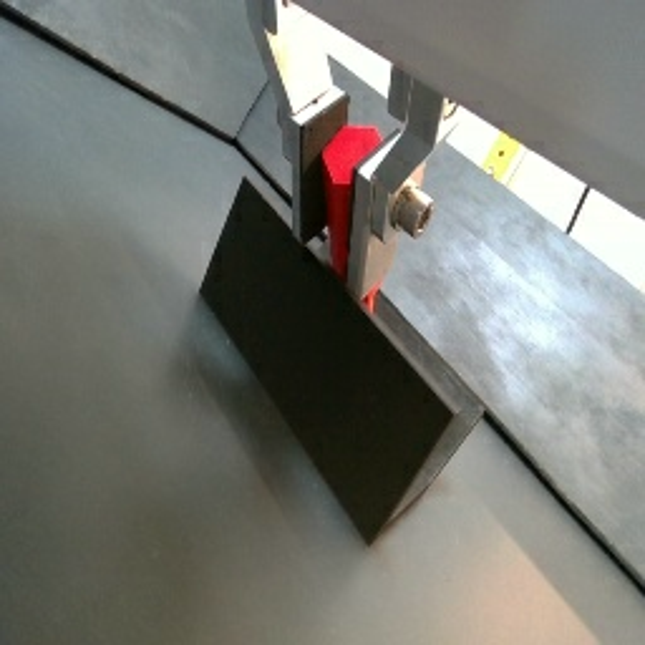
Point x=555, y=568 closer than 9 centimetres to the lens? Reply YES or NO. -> NO
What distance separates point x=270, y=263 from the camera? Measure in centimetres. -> 16.9 centimetres
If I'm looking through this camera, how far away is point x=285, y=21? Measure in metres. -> 0.115 metres
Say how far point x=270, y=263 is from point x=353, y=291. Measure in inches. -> 1.6 inches
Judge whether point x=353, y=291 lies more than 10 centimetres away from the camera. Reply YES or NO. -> YES
